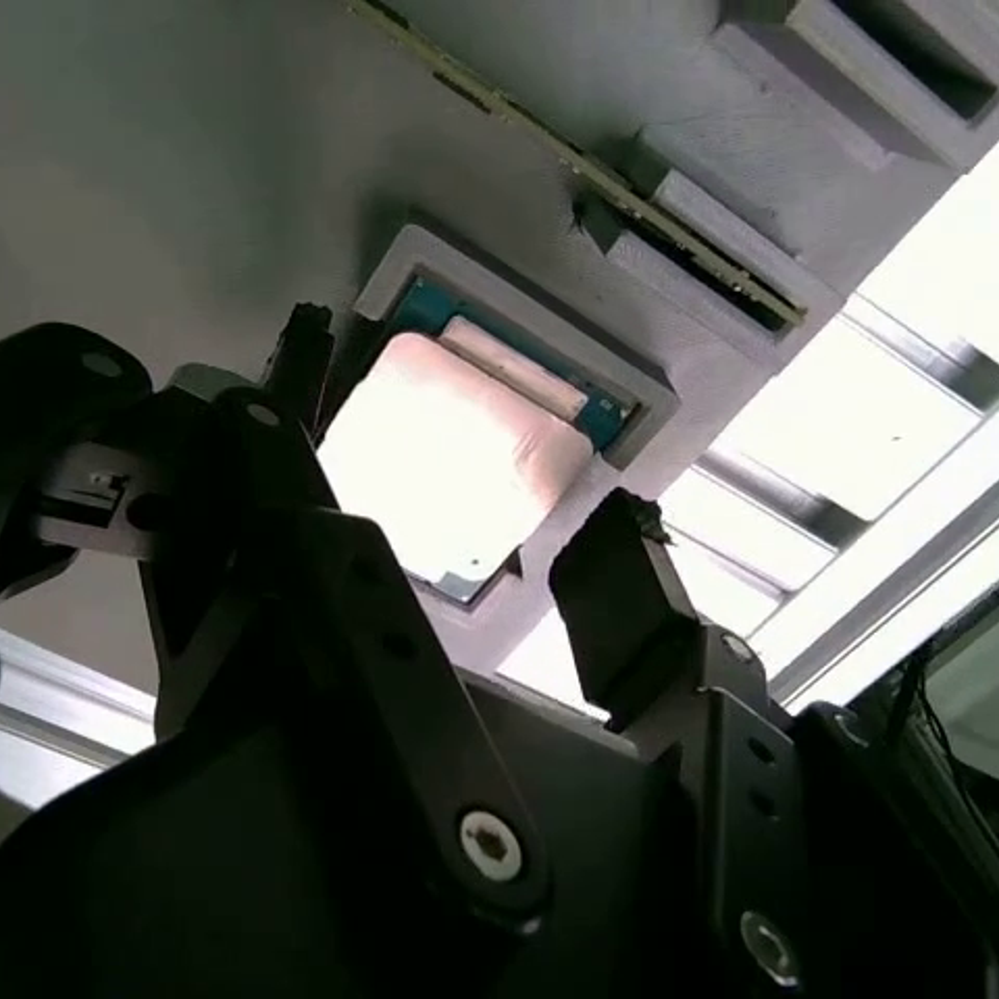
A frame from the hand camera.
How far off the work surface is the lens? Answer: 14.7 centimeters
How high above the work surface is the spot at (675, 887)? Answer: 10.4 centimeters
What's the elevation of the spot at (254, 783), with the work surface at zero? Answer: 10.3 centimeters
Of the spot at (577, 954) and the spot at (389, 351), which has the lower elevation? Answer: The spot at (389, 351)
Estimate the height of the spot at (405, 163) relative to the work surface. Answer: 0.0 centimeters
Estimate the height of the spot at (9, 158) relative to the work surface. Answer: 0.0 centimeters
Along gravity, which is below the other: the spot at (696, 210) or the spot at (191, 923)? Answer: The spot at (696, 210)
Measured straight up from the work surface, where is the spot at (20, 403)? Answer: 6.5 centimeters
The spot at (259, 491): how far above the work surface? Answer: 6.7 centimeters
